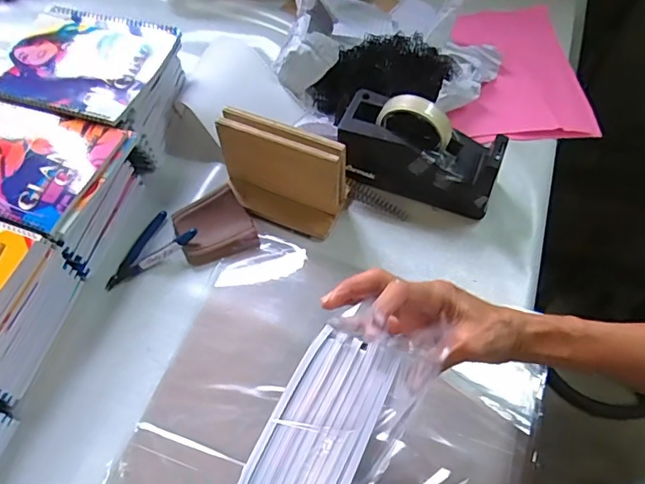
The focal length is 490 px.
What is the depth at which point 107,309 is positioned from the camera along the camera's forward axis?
0.587 meters

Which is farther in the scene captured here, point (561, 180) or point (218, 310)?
point (561, 180)

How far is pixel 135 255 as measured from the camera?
61.4cm

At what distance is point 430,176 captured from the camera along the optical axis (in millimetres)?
617

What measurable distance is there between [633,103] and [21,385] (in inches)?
50.71

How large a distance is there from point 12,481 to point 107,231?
299 millimetres

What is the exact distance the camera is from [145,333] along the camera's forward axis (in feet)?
1.874

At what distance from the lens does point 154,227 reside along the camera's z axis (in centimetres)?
64.3

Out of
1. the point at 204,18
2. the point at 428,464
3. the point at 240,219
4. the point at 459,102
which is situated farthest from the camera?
the point at 204,18

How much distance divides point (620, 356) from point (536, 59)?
0.572 meters

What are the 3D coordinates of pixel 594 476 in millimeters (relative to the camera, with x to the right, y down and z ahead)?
(698, 604, 1234)

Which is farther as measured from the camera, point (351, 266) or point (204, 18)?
point (204, 18)

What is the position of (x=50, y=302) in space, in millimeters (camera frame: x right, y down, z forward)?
(-304, 68, 545)

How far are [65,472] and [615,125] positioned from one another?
1304 millimetres

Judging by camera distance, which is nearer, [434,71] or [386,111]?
[386,111]

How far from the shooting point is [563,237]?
1.477m

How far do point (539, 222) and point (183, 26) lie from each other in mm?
672

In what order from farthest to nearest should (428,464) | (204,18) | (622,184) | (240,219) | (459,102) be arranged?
(622,184), (204,18), (459,102), (240,219), (428,464)

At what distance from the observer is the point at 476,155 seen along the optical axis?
0.614 metres

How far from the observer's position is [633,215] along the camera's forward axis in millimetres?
1377

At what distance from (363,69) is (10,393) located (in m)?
0.590

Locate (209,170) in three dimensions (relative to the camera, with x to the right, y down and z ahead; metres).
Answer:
(-0.158, -0.098, 0.694)

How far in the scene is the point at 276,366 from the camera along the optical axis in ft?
1.791
